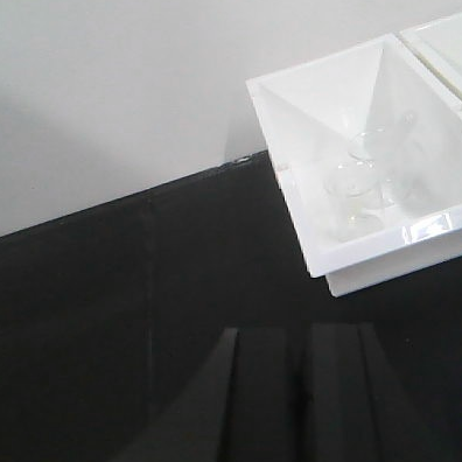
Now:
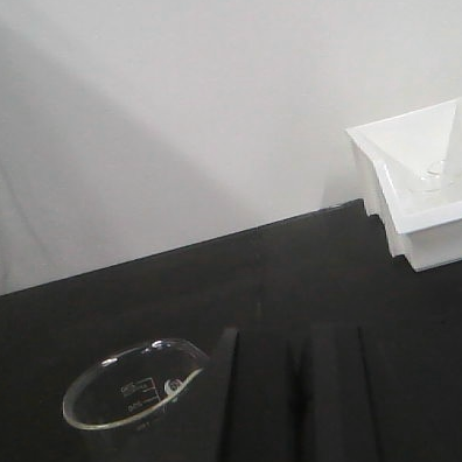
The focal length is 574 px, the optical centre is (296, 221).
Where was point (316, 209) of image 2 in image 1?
[219, 164]
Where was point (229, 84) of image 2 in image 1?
[86, 19]
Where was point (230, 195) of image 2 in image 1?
[110, 155]
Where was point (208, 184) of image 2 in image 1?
[80, 145]
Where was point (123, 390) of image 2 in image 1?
out of view
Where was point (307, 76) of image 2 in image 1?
[192, 4]
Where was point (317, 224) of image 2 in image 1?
[221, 193]
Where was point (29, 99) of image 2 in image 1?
out of view
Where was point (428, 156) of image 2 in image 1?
[349, 110]
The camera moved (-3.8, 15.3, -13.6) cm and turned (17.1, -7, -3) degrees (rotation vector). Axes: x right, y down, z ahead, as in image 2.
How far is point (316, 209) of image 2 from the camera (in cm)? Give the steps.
Same point in image 1: (219, 164)
Lens distortion: small
Corrected for the turn = (219, 164) rotated by (-17.1, 7, 3) degrees = (288, 335)
Parallax in y = 335 - 209 = 126 px
Pixels from centre = 335 - 221 = 114 px
Depth = (focal length · move down - pixels from centre · move ahead) / parallax = (574 · 15.3 - 114 · (-13.6)) / 126 = (8782.2 - (-1550.4)) / 126 = 10332.6 / 126 = 82.0 cm
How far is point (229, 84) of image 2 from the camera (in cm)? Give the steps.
Same point in image 1: (86, 19)
Lens distortion: small
Corrected for the turn = (86, 19) rotated by (-17.1, 7, 3) degrees = (178, 194)
Parallax in y = 194 - 84 = 110 px
Pixels from centre = 194 - 221 = -27 px
Depth = (focal length · move down - pixels from centre · move ahead) / parallax = (574 · 15.3 - (-27) · (-13.6)) / 110 = (8782.2 - 367.2) / 110 = 8415 / 110 = 76.5 cm
